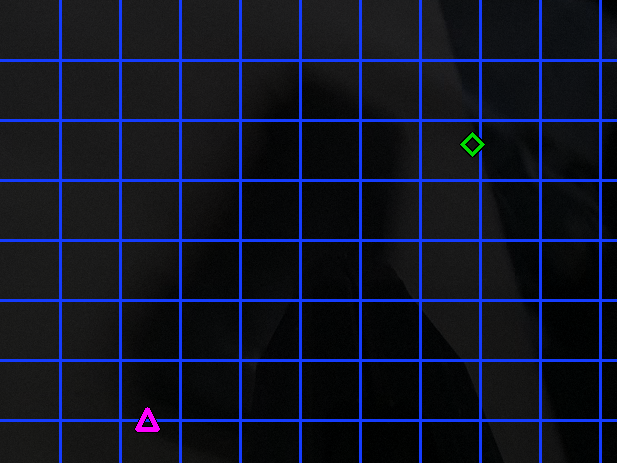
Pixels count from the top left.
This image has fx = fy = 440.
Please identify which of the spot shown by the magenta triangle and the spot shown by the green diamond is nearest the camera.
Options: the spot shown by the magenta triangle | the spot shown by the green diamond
the spot shown by the magenta triangle
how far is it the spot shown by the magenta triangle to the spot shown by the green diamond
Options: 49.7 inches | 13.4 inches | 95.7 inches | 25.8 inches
13.4 inches
